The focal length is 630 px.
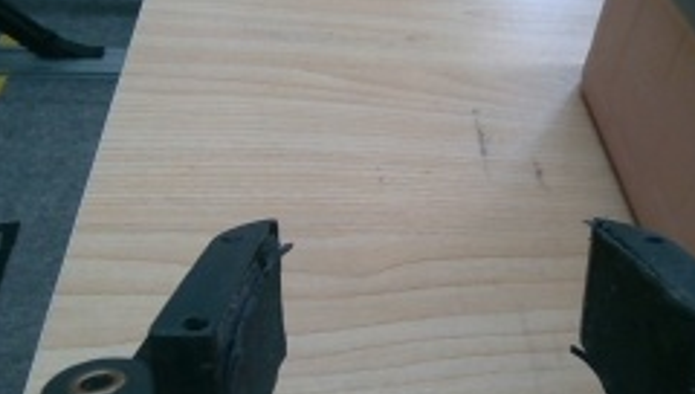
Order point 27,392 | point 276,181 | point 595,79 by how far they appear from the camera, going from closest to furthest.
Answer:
point 27,392 → point 276,181 → point 595,79

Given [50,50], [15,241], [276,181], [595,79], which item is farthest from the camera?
[50,50]

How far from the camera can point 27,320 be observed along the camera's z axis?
87.2 cm

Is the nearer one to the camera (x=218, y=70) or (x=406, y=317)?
(x=406, y=317)

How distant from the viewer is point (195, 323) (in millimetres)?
73

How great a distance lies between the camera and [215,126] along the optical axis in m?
0.257

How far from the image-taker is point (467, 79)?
29.0cm

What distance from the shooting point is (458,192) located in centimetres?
23.8

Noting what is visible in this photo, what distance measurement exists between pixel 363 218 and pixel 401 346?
53mm

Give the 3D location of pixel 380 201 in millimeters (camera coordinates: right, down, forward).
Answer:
(12, 2, 232)

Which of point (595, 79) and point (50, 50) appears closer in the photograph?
point (595, 79)

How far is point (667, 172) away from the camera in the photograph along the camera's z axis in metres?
0.206

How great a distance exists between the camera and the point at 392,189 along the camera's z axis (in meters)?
0.237

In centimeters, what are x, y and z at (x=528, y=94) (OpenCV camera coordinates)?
(8.2, -4.6, 28.4)

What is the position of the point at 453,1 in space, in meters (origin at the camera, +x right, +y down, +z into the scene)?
(0.056, -0.103, 0.337)

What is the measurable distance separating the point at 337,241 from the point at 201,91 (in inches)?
3.94

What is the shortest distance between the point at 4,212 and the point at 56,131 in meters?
0.194

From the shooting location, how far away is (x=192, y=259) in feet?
0.687

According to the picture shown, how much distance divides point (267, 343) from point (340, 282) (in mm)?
116

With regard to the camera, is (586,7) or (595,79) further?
(586,7)

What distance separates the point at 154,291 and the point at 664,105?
17.9cm

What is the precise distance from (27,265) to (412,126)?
33.38 inches

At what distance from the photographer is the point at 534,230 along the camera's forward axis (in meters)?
0.227
